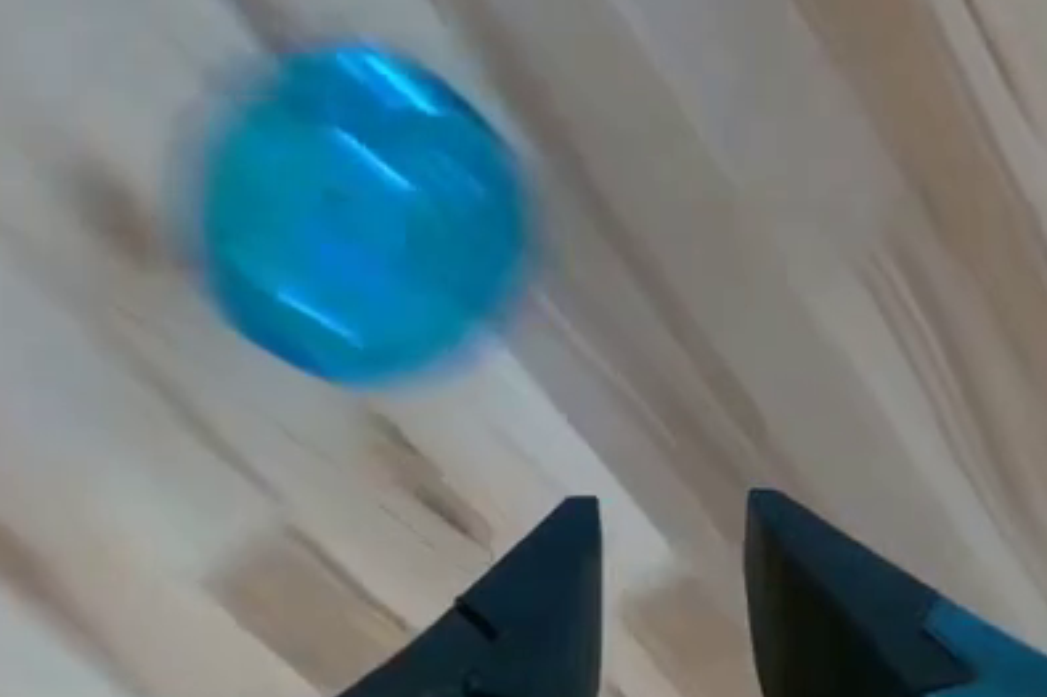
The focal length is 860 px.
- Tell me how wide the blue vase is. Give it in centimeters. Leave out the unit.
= 6.7
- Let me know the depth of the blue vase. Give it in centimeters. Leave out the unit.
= 17.1
